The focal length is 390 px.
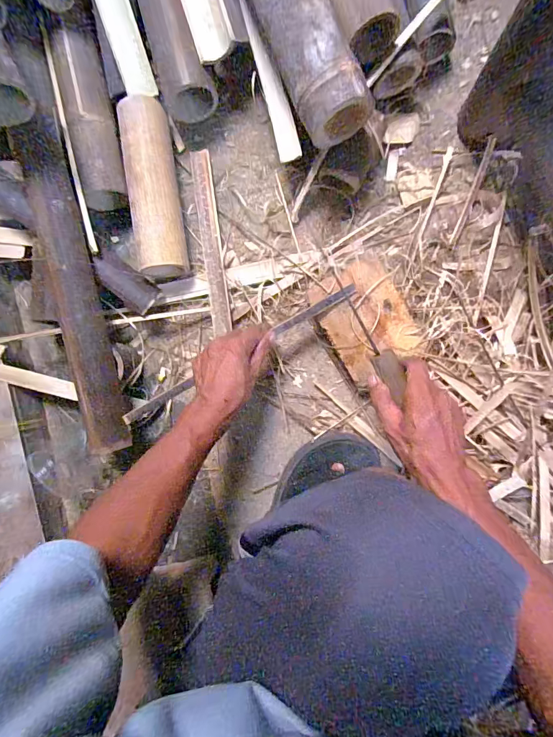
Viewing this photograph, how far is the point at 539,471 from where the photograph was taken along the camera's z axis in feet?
1.698

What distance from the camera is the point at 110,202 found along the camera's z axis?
1.843ft

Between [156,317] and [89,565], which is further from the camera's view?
[156,317]

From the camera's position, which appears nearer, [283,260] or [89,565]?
[89,565]

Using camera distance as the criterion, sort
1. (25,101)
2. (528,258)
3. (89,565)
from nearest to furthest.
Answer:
1. (89,565)
2. (25,101)
3. (528,258)

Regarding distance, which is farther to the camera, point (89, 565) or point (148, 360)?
point (148, 360)

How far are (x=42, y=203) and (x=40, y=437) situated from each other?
338 millimetres

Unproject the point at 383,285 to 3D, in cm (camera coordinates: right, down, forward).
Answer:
(14.6, -11.4, 53.1)

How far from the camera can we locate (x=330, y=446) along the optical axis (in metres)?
0.565

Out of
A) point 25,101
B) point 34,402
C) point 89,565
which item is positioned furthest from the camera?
point 34,402

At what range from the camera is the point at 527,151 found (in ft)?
1.565

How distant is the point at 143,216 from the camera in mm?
527

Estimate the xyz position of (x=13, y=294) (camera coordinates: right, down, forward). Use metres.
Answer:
(-0.411, -0.115, 0.605)

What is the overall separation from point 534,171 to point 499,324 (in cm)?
19.2

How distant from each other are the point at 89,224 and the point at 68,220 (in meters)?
0.028

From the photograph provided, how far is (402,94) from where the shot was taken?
532 mm

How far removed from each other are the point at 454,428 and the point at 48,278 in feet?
1.782

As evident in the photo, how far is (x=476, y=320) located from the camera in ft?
1.750

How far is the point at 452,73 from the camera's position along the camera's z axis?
1.794ft

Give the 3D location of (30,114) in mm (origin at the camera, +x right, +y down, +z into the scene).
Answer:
(-295, -306, 465)

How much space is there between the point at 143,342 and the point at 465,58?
61.2 centimetres

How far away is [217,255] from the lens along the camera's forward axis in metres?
0.570

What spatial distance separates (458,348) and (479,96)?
31.9 cm
